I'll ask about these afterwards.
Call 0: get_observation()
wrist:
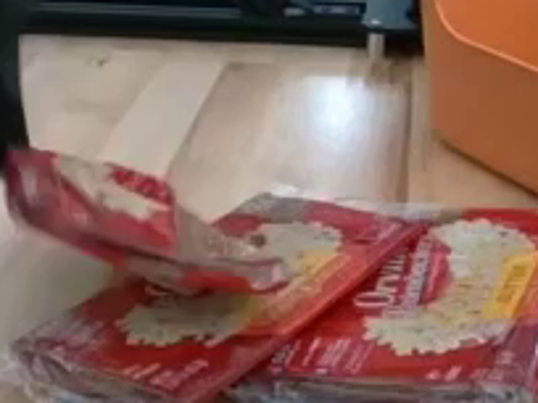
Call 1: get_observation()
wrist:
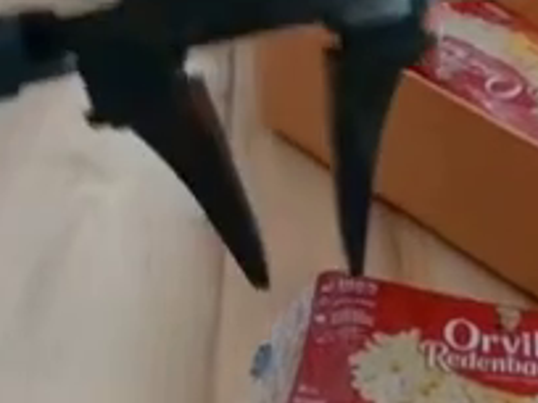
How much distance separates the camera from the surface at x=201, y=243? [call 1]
Approx. 0.377 m
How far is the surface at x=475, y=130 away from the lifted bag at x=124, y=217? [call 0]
Approx. 0.241 m
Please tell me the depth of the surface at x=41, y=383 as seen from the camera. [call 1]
Approx. 0.299 m
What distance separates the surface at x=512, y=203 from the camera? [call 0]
Approx. 0.457 m
